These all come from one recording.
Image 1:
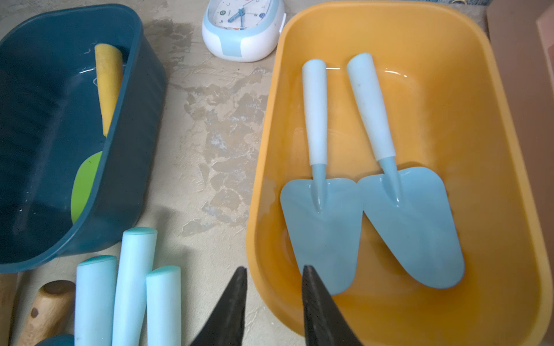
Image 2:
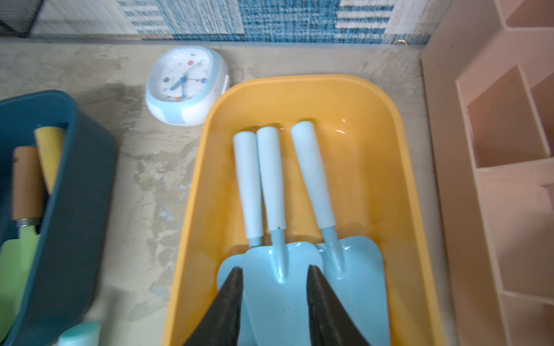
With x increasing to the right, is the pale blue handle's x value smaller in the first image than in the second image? no
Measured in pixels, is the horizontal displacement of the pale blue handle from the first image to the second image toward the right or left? left
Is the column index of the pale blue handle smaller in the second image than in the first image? yes
